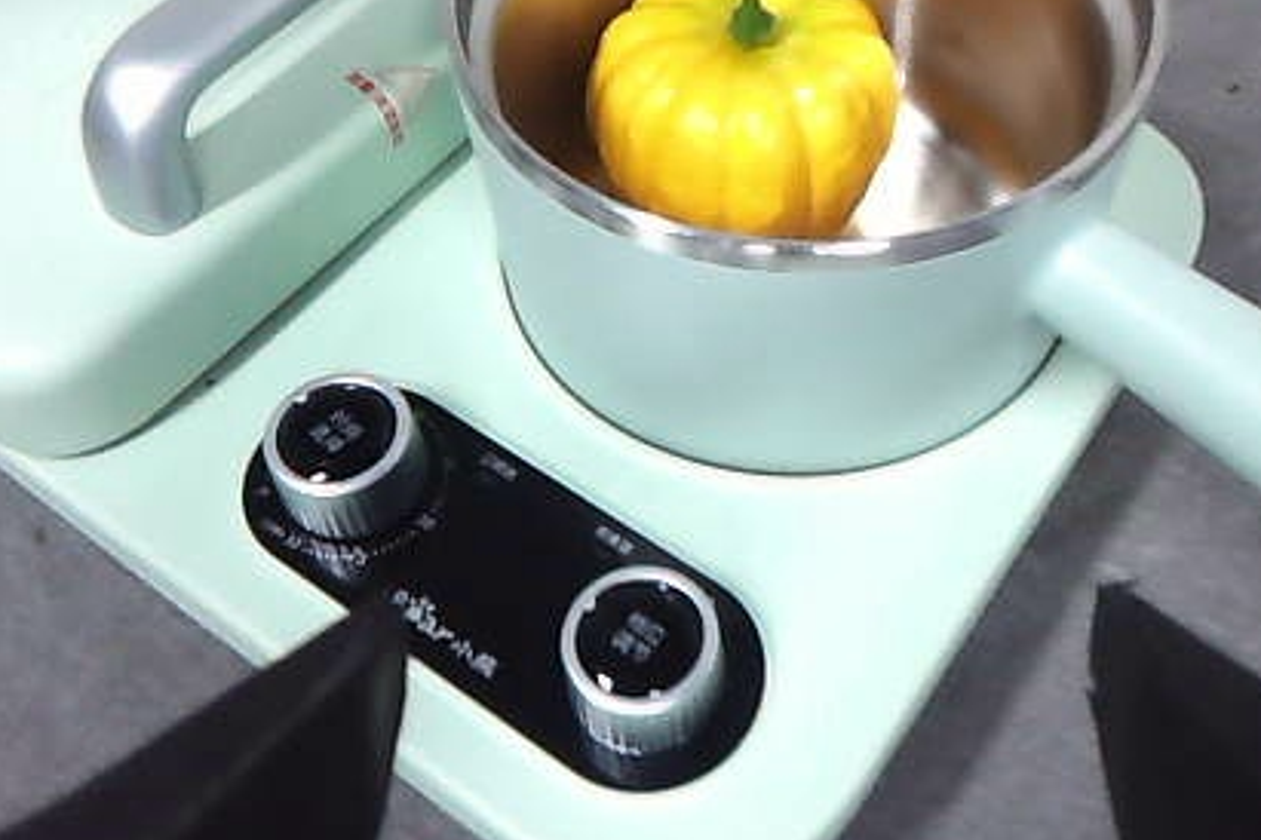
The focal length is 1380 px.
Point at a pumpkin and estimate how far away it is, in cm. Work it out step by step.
Location: (744, 96)
Endpoints: (590, 76), (898, 114)
Apparent size = sqrt((898 - 590)^2 + (114 - 76)^2) = 310 px
Actual size ≈ 7.8 cm
Distance = focal length * actual size / apparent size = 1380 * 7.8 / 310 = 34.7 cm
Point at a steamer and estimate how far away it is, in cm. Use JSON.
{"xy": [765, 341], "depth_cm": 28.5}
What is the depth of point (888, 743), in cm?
29.0
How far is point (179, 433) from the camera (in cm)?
33.2
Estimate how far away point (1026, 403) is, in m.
0.340
